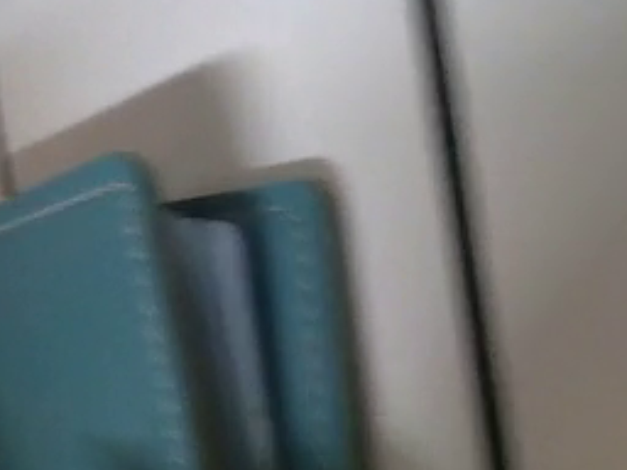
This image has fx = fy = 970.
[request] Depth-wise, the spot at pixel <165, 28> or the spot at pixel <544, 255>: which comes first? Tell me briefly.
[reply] The spot at pixel <544, 255> is closest.
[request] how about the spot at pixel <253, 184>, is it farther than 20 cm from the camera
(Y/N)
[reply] N
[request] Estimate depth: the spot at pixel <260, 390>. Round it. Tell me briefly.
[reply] Its depth is about 11 cm.
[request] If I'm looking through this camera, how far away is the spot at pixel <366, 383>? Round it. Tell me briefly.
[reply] 11 cm or so.
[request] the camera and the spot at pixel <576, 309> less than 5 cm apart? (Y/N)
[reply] N
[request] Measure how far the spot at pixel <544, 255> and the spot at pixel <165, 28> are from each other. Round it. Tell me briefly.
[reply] 6 cm or so.
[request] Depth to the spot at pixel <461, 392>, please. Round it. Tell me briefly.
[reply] It's 10 cm away.
